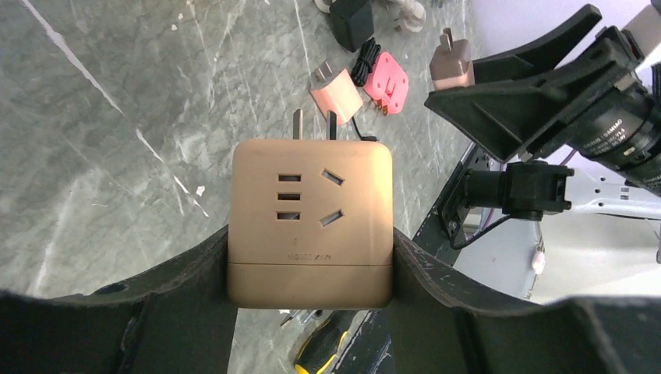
### A helper must lay a rope straight from the camera to one object. Which requires the longest rope, the plug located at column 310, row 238 or the pink adapter?
A) the plug
B) the pink adapter
B

### If two balls were rolled at equal speed straight from the camera, one to the pink adapter and one to the plug, which object would be hit first, the pink adapter or the plug?
A) the pink adapter
B) the plug
B

### With y measured upward from the image's bottom edge, which of the plug or the pink adapter comes first when sorting by y descending?
A) the pink adapter
B) the plug
A

